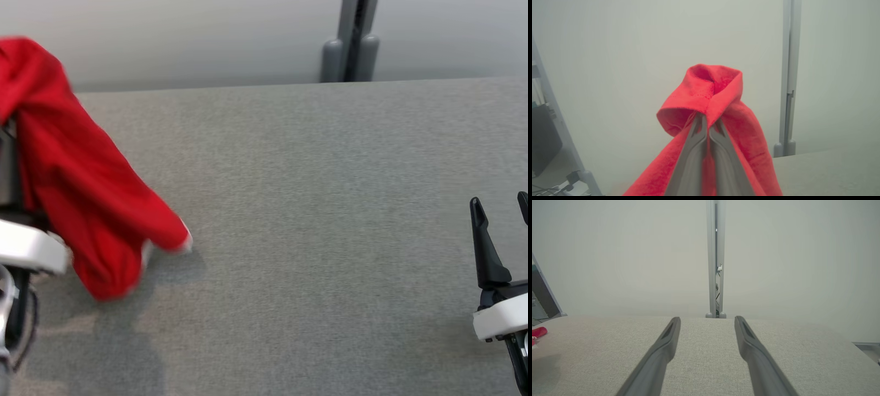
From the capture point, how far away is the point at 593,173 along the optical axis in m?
0.724

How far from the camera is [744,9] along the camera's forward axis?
57.5 cm

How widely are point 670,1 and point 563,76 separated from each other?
51.6 centimetres

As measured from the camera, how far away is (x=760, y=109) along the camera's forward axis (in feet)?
2.266

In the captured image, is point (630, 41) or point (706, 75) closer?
point (706, 75)

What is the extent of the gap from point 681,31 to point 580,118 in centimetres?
56.3

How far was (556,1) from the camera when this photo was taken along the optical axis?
529mm

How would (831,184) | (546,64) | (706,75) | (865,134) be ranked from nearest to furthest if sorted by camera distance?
(706,75) → (831,184) → (546,64) → (865,134)

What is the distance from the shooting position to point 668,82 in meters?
0.634

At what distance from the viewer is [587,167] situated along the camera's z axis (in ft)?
2.343

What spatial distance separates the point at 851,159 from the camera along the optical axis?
407 mm

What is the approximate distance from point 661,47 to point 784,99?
583 millimetres

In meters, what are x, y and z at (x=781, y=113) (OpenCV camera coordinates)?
(0.360, 0.073, 0.705)

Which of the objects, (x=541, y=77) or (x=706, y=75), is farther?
(x=541, y=77)

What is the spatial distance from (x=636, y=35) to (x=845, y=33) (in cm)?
85.7

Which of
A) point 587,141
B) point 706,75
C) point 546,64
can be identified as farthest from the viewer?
point 587,141

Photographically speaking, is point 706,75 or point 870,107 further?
point 870,107

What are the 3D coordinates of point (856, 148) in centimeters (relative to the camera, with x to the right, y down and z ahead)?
(48.9, 16.4, 45.4)

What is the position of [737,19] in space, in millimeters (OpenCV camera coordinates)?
(121, -299, 585)

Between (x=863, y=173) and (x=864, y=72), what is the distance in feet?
1.825

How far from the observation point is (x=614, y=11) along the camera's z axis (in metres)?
0.552

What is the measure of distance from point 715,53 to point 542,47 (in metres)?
0.664

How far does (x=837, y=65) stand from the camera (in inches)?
25.54
